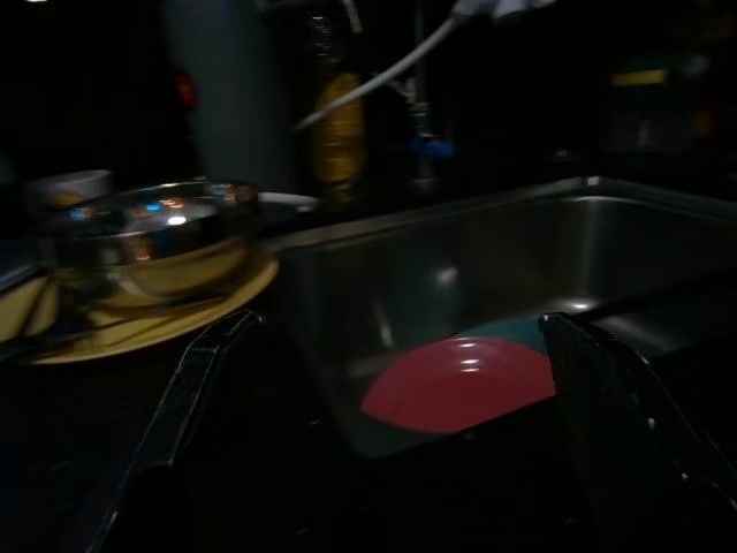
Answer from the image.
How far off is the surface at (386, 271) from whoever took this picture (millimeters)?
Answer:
597
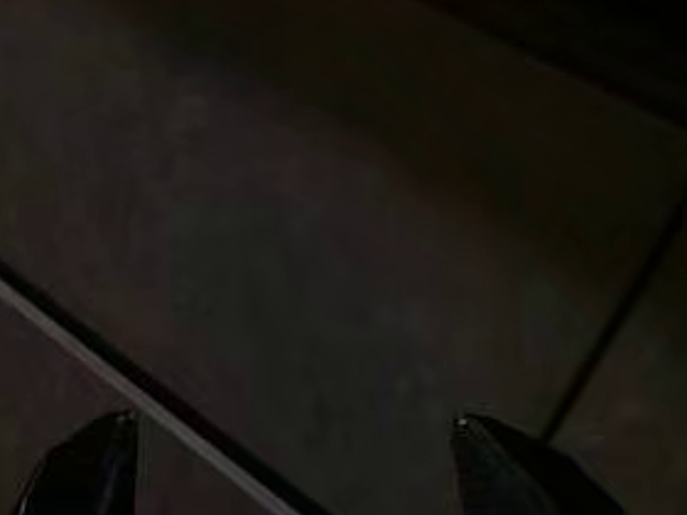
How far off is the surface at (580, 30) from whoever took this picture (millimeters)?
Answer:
190
